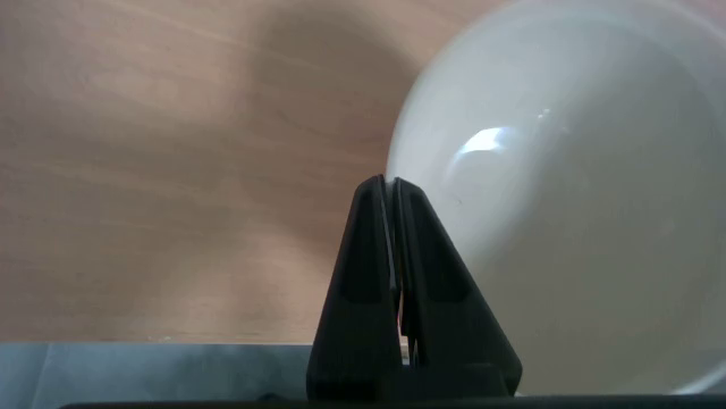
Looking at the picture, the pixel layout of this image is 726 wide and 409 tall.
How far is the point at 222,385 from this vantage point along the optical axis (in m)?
0.832

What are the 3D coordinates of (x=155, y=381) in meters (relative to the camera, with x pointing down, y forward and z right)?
(0.364, 0.777, -0.436)

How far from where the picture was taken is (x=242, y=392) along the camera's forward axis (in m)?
0.845

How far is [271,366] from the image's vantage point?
2.917 ft

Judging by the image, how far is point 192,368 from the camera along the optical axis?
81.4 centimetres

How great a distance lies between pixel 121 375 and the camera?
0.753 meters

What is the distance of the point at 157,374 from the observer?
78.2 cm

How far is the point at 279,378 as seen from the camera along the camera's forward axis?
889mm

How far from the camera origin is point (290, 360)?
91.2 centimetres

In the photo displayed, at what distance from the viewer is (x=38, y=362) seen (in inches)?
27.18
